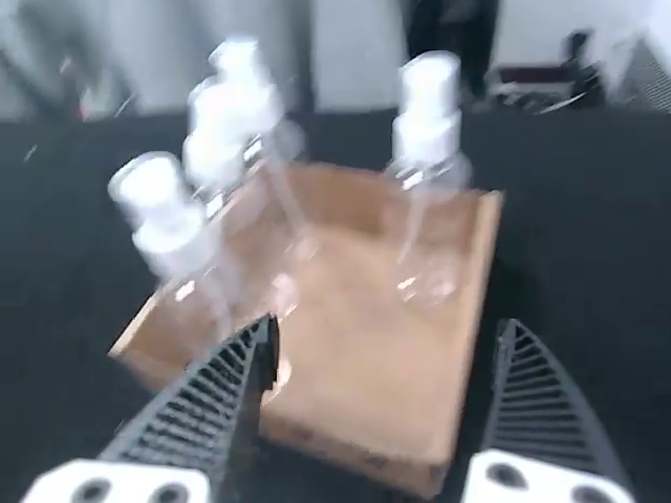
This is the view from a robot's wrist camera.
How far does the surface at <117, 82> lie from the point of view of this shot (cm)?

62.9 centimeters

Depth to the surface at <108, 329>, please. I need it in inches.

11.6 inches

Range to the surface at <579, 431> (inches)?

3.3 inches

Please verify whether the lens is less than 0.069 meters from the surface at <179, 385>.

no

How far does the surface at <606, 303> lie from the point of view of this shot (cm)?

25.6 centimeters

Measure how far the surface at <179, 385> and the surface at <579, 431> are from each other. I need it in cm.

7.7 centimeters

